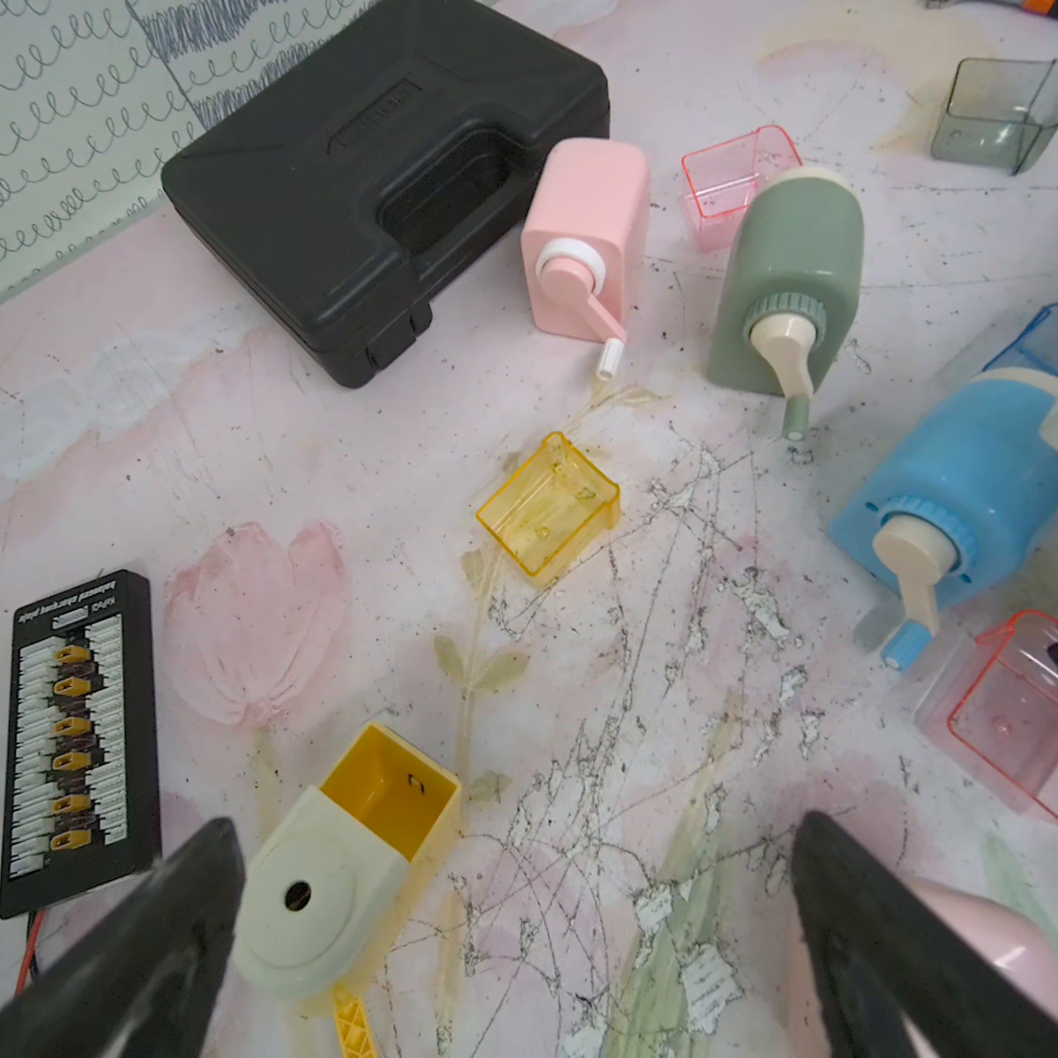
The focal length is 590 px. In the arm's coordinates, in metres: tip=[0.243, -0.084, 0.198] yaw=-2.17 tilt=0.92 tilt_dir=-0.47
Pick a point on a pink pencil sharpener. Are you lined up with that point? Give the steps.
Pink pencil sharpener: pixel (584, 229)
Going straight down, the gripper lands at: (589, 827)
Offset right in the picture: about 0.017 m
Offset up in the picture: about 0.243 m
Picture right, in the arm's axes = (cos(yaw), sin(yaw)) = (cos(-2.17), sin(-2.17)) = (-0.564, -0.826)
Picture up, in the arm's axes = (-sin(yaw), cos(yaw)) = (0.826, -0.564)
Move = offset right * picture right + offset up * picture up = 0.017 * (-0.564, -0.826) + 0.243 * (0.826, -0.564) = (0.191, -0.151) m
Goal = tip + move = (0.243, -0.084) + (0.191, -0.151) = (0.434, -0.235) m
Length of the move = sqrt(0.191^2 + (-0.151)^2) = 0.243 m
Lined up (within 0.02 m)? 0.243 >= 0.02, so no
